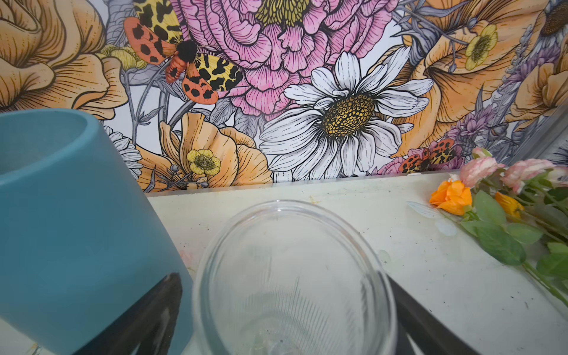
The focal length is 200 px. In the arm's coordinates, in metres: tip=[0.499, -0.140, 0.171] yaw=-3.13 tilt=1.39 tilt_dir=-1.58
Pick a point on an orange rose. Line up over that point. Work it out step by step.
Orange rose: at (450, 198)
Going straight down, the gripper lands: below the picture
Offset right in the picture: about 0.327 m
Offset up in the picture: about 0.213 m
Picture right, in the arm's axes = (cos(yaw), sin(yaw)) = (cos(-3.13), sin(-3.13)) = (-1.000, -0.012)
Picture up, in the arm's axes = (-sin(yaw), cos(yaw)) = (0.012, -1.000)
Move = offset right * picture right + offset up * picture up = 0.327 * (-1.000, -0.012) + 0.213 * (0.012, -1.000) = (-0.324, -0.217) m
Target = tip + move = (0.499, -0.140) + (-0.324, -0.217) = (0.175, -0.357) m
Length of the move = sqrt((-0.324)^2 + (-0.217)^2) = 0.390 m
Lined up to begin with (within 0.02 m)? 0.390 >= 0.02, so no
